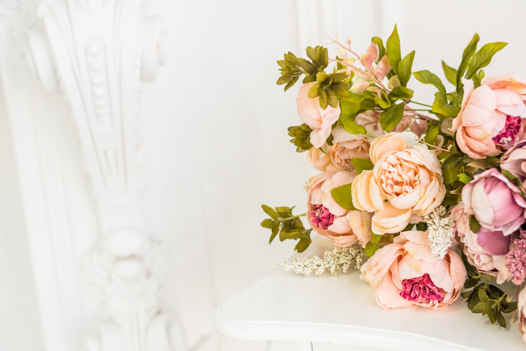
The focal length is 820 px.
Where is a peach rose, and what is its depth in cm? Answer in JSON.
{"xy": [414, 273], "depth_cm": 70.9}
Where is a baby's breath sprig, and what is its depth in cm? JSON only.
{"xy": [327, 262], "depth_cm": 81.5}
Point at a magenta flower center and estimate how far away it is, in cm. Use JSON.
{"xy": [421, 290], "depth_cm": 71.2}
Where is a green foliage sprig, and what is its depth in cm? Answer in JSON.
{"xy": [486, 296], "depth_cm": 69.1}
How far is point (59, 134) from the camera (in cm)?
106.4
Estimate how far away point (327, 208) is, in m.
0.777
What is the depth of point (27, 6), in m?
1.001
